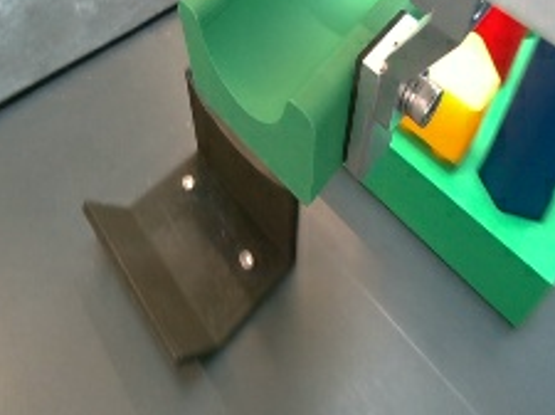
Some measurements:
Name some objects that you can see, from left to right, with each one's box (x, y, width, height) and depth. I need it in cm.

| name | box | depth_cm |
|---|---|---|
| black metal bracket | [84, 72, 214, 291] | 29.6 |
| yellow block | [400, 32, 101, 131] | 25.6 |
| red block | [476, 7, 49, 75] | 29.6 |

